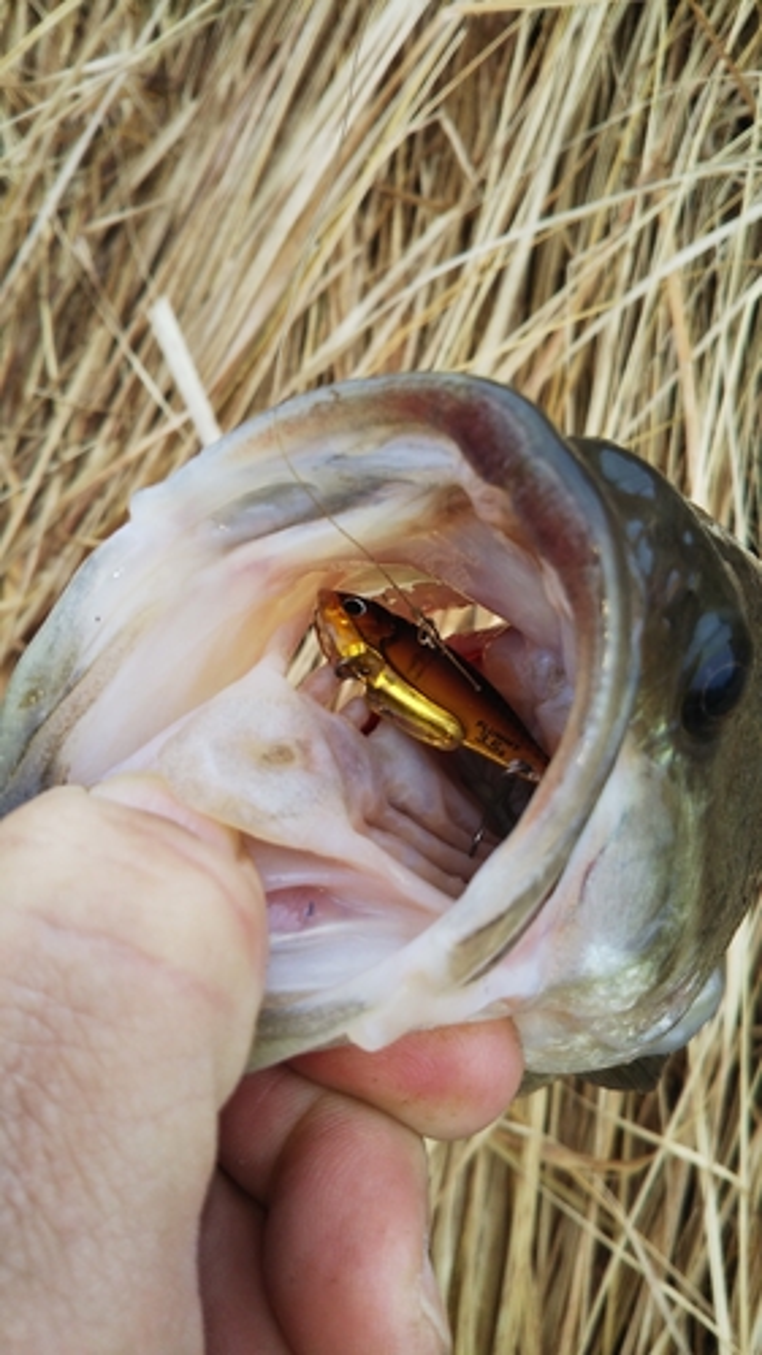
Looking through the camera, the spot at pixel (334, 1023) is about 325 mm away.
Going straight from the fishing lure seen at (421, 684) to the spot at pixel (128, 640) covers 53 mm.
For the fishing lure seen at (421, 684) versus the spot at pixel (570, 508), the deeper object is the fishing lure seen at (421, 684).
Seen from the camera, the spot at pixel (128, 640) lies at a depth of 345 mm.
Measured from the camera, the spot at pixel (313, 426) is 327 mm away.
The Euclidean distance from the spot at pixel (334, 1023) to the spot at pixel (313, 426) measures 97 mm.
